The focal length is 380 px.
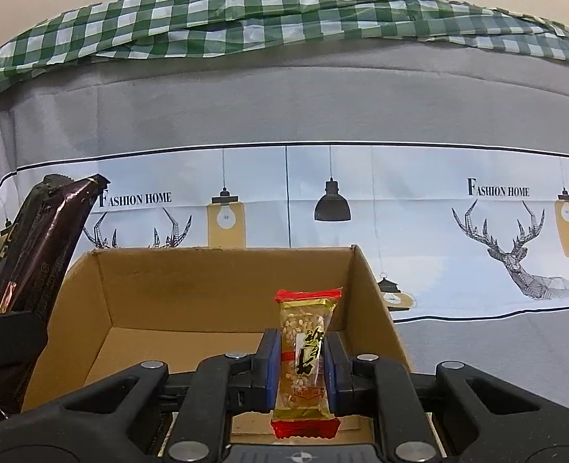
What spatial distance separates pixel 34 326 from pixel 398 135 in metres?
0.580

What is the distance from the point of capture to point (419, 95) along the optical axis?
582 millimetres

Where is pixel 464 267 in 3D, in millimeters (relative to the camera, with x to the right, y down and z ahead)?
(277, 53, 546)

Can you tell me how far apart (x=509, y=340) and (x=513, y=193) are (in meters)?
0.297

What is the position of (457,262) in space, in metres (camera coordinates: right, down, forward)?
(0.268, 0.047, 0.557)

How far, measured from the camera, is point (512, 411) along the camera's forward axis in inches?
2.54

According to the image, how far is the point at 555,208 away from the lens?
579mm

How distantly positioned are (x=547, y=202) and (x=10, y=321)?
0.750 m

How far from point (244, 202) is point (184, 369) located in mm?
305

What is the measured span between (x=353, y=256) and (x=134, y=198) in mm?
398

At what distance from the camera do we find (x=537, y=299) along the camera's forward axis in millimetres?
473

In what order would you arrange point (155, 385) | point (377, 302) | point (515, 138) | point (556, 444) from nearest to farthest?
point (556, 444), point (155, 385), point (377, 302), point (515, 138)

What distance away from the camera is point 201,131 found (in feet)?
1.924

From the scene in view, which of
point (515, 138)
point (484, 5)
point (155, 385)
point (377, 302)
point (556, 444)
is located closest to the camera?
point (556, 444)

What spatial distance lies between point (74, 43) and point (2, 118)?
0.193 meters

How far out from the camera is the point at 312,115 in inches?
23.08

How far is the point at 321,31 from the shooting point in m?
0.551

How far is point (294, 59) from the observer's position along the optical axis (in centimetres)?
56.7

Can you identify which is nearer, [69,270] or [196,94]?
[69,270]

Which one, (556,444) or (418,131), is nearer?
(556,444)

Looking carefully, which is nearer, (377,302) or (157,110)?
(377,302)

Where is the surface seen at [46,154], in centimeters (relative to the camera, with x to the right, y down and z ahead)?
(-41.1, -13.7, 56.4)

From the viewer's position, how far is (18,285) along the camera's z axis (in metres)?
0.128
